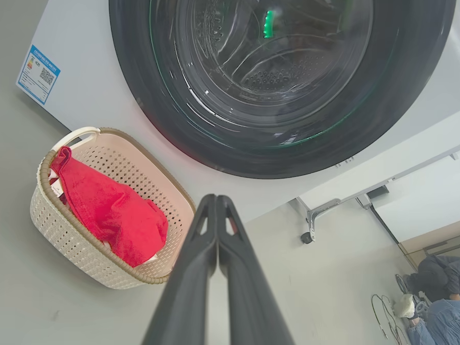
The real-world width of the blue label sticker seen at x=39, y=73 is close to 7 cm.
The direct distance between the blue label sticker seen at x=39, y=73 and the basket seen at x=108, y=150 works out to 21 cm.
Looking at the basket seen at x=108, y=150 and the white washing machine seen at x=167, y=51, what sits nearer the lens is the white washing machine.
